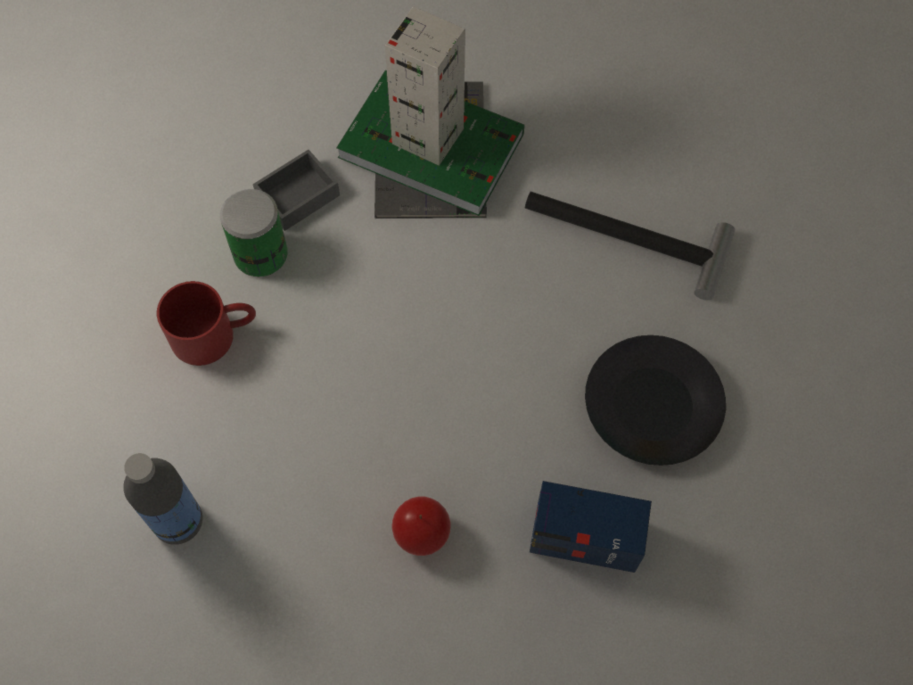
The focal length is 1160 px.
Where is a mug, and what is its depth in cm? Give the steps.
Position in the image: (195, 318)
Edges: (166, 292), (230, 344)
Apparent span = sqrt((230 - 166)**2 + (344 - 292)**2) = 82 px
Physical span ~ 10.5 cm
Distance from the camera = focal length * physical span / apparent span = 1160 * 10.5 / 82 = 148.5 cm
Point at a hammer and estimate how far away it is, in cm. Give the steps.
Position in the image: (647, 239)
Edges: (527, 198), (723, 264)
Apparent span = sqrt((723 - 527)**2 + (264 - 198)**2) = 207 px
Physical span ~ 27.9 cm
Distance from the camera = focal length * physical span / apparent span = 1160 * 27.9 / 207 = 156.3 cm
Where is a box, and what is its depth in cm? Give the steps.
Position in the image: (426, 84)
Edges: (388, 85), (464, 86)
Apparent span = sqrt((464 - 388)**2 + (86 - 85)**2) = 76 px
Physical span ~ 10.2 cm
Distance from the camera = focal length * physical span / apparent span = 1160 * 10.2 / 76 = 155.7 cm
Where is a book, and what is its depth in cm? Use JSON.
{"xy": [458, 168], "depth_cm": 160.1}
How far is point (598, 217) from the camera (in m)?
1.579
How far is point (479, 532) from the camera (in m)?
1.415
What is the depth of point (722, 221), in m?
1.606
